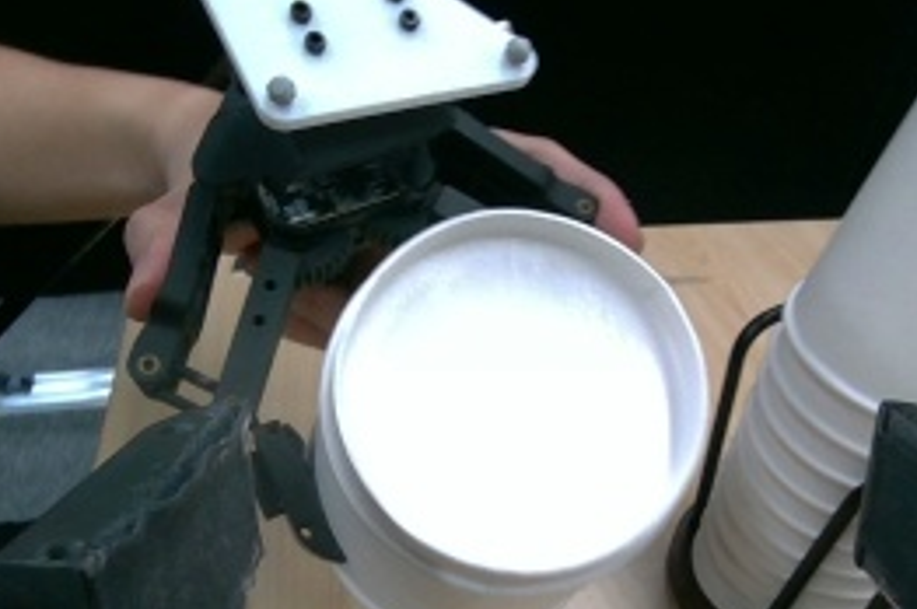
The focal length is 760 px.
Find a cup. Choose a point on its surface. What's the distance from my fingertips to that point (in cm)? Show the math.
Where the fingertips would meet: at (555, 443), depth ≈ 11.2 cm
Cup: at (516, 397), depth ≈ 13.1 cm
Forward = object depth - fingertip depth = 13.1 - 11.2 = 1.9 cm
Right of the fingertips ≈ -0.5 cm
Down from the fingertips ≈ -0.7 cm
Straight-line distance = √(forward² + right² + down²) = √(1.9² + (-0.5)² + (-0.7)²) = 2.1 cm
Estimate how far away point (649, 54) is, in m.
1.206
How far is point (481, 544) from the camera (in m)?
0.119
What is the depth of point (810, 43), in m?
1.223
